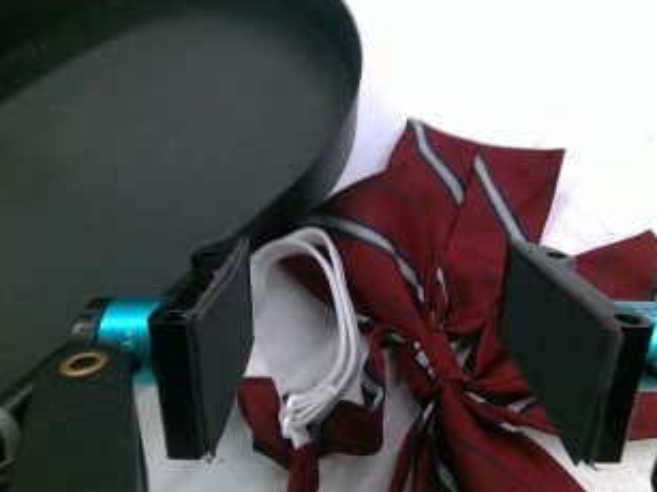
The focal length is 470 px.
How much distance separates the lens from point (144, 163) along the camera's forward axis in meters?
0.181

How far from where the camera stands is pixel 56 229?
0.170 m

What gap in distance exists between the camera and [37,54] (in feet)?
0.667

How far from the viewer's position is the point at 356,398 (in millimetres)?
133

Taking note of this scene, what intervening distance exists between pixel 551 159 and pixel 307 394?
0.121m

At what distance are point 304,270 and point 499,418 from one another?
2.89 inches

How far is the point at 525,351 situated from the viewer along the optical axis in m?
0.091

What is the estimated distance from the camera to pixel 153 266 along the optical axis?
0.164 metres

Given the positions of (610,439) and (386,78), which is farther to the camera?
(386,78)

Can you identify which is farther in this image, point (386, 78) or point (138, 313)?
point (386, 78)

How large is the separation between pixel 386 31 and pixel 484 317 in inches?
5.41

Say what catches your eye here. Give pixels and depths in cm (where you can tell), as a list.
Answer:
- tray [93, 187]: 17.7 cm
- bow tie [461, 315]

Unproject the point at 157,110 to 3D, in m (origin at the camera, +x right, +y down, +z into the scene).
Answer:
(-0.070, -0.056, 0.191)

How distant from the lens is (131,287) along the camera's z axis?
16.1 cm

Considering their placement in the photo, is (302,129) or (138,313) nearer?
(138,313)

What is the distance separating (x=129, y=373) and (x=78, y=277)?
0.117 m

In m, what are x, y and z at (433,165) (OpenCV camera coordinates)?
(0.039, -0.030, 0.174)

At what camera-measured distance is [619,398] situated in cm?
6.9
